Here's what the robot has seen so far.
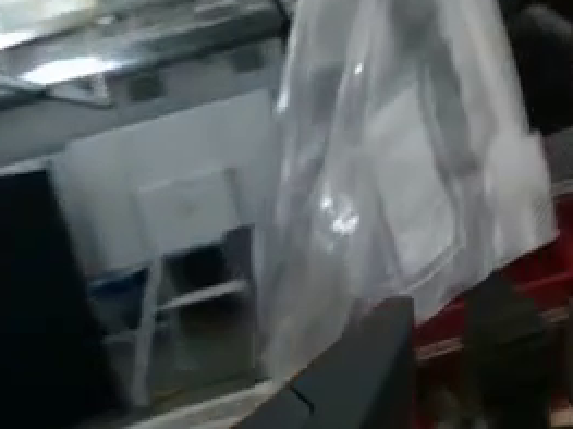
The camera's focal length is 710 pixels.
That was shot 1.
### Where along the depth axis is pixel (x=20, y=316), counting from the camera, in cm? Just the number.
458

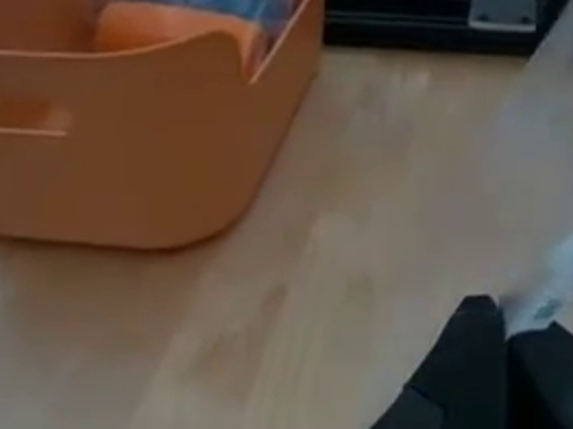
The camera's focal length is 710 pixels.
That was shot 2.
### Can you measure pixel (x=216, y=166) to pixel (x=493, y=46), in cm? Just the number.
26

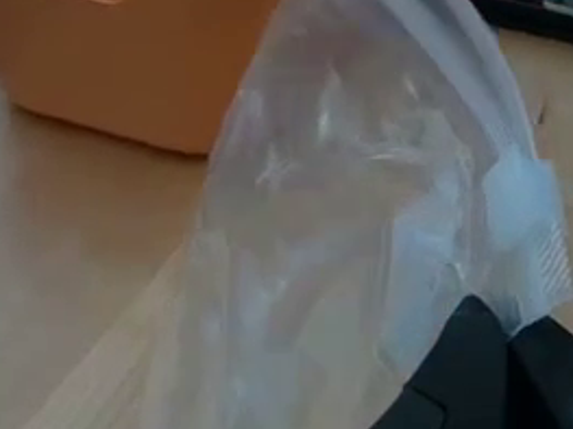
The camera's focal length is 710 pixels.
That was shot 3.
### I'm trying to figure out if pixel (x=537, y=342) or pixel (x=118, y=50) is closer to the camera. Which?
pixel (x=537, y=342)

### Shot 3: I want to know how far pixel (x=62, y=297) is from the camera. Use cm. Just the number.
29

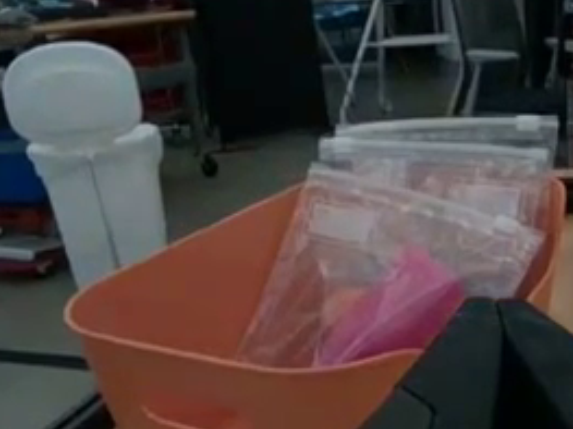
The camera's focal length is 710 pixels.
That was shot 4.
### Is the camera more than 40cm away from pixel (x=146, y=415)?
no

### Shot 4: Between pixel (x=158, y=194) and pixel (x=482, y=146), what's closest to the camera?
pixel (x=482, y=146)

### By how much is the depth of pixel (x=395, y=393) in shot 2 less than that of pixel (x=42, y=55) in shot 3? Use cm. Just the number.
5

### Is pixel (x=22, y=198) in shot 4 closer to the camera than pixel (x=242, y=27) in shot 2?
no

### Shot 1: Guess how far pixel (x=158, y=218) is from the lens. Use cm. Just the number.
524

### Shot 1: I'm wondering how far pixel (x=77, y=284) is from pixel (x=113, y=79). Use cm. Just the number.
151

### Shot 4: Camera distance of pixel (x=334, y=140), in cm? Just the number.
51

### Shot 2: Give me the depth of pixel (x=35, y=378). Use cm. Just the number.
33

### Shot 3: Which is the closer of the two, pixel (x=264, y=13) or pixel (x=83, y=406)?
pixel (x=83, y=406)

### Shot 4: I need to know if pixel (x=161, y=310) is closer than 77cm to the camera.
yes

